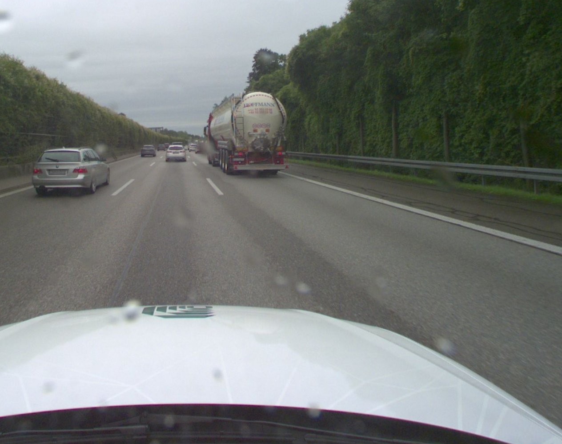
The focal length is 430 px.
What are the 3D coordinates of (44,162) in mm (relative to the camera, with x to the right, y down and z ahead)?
(-6152, -1426, 10124)

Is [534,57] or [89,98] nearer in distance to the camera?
[534,57]

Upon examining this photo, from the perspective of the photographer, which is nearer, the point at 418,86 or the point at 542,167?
the point at 542,167

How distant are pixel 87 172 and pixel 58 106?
11.4 m

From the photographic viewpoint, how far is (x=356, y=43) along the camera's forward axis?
76.8ft

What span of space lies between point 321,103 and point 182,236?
25548 millimetres

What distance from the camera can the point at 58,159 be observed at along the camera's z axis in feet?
33.5

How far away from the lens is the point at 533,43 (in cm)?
1451

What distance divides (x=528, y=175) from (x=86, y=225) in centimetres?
1182

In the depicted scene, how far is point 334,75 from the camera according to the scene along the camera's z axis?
27.7 m

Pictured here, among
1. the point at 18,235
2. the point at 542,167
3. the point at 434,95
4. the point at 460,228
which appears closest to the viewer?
the point at 18,235

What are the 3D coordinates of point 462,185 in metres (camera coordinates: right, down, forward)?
(5.47, -1.29, 15.60)

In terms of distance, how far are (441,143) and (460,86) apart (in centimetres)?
318

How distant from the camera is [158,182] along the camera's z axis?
16534 millimetres

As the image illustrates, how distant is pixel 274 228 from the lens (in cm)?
807

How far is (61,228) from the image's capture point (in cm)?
727

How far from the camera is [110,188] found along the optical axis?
46.5 ft

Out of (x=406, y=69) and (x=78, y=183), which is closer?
(x=78, y=183)

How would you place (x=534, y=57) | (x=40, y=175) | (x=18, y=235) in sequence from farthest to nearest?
(x=534, y=57)
(x=40, y=175)
(x=18, y=235)

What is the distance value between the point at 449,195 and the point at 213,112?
60.0 ft

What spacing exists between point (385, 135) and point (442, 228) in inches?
680

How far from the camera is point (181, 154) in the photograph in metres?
34.8

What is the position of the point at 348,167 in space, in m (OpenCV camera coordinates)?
(3.53, -3.19, 26.06)
